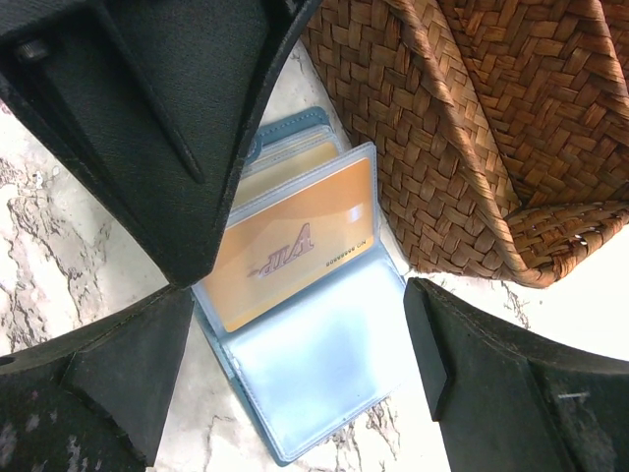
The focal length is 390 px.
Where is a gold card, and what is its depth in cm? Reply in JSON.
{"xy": [276, 251], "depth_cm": 16.2}
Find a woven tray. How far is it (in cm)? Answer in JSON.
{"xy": [489, 103], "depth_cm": 25.0}
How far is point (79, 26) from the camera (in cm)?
7.8
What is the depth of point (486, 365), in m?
0.09
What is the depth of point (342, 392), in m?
0.19
